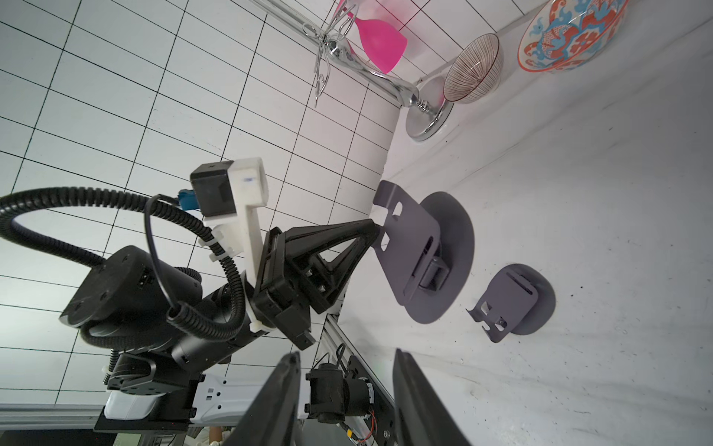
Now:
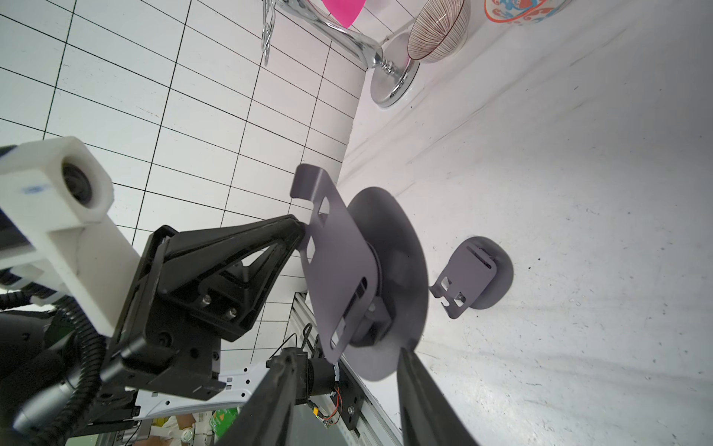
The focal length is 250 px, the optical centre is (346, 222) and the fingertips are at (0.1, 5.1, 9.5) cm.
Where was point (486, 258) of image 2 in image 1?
[527, 285]
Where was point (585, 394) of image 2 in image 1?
[638, 423]
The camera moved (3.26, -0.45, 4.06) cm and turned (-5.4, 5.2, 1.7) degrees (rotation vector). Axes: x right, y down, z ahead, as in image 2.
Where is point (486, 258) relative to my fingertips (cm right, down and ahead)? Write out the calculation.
Same point in image 1: (527, 285)
Lens distortion: small
Without the rotation = (527, 285) rotated by (5.4, -5.2, -1.7) degrees = (493, 253)
Parallax in x = 493 - 486 = 7 px, too small to triangulate
Estimated depth ~ 30.3 cm
Right of the camera ~ 17.1 cm
Down from the camera ~ 4.1 cm
Offset = (right, down, depth) - fingertips = (17.1, 4.1, 30.3) - (0.1, 5.1, 9.5) = (17.0, -1.0, 20.8) cm
Between the fingers? no
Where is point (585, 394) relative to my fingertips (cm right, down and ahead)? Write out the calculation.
Same point in image 1: (638, 423)
Lens distortion: small
Without the rotation = (638, 423) rotated by (5.4, -5.2, -1.7) degrees = (579, 364)
Parallax in y = 364 - 394 = -30 px
Pixels from centre = 364 - 222 = 142 px
Depth = (focal length * move down - pixels from centre * move ahead) / parallax = (250 * (-0.45) - 142 * 4.06) / (-30) = (-112.5 - 576.52) / (-30) = -689.02 / (-30) = 23.0 cm
Right of the camera ~ 22.1 cm
Down from the camera ~ 14.7 cm
Offset = (right, down, depth) - fingertips = (22.1, 14.7, 23.0) - (0.1, 5.1, 9.5) = (22.0, 9.6, 13.5) cm
Between the fingers? no
